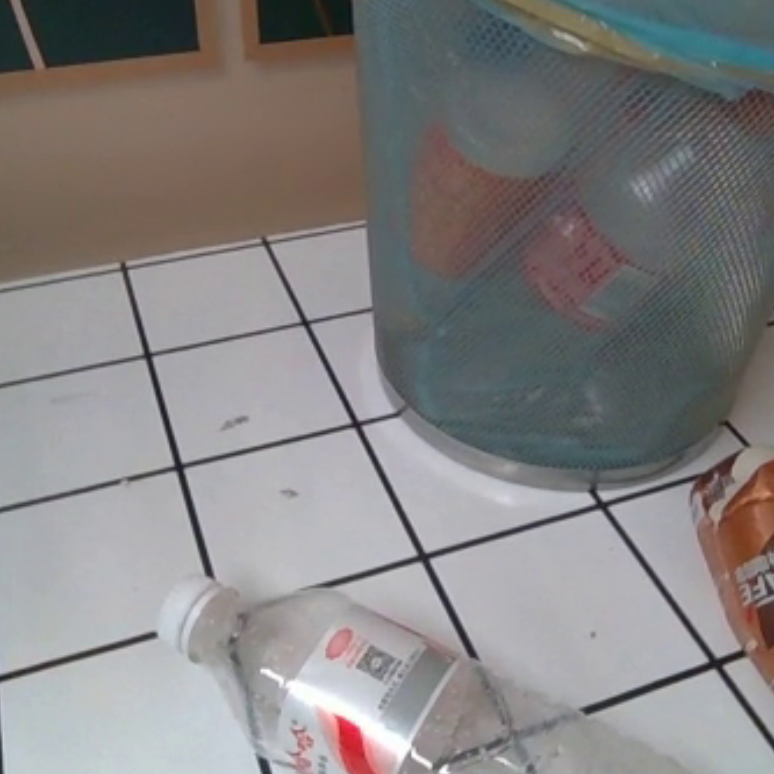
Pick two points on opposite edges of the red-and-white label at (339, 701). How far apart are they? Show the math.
True span ≈ 4.6 cm
Opposite edges: (293, 681), (412, 733)
Span in the image = √((412 - 293)² + (733 - 681)²) = 130 px
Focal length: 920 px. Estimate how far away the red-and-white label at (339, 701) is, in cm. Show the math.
Distance from the camera = focal length · true span / span in the image = 920 · 4.6 / 130 = 32.6 cm
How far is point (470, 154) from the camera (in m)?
0.372
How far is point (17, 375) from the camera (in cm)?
54.2
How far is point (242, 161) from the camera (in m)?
0.704
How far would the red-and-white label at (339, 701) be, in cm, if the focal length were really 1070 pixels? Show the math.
Distance from the camera = focal length · true span / span in the image = 1070 · 4.6 / 130 = 37.9 cm
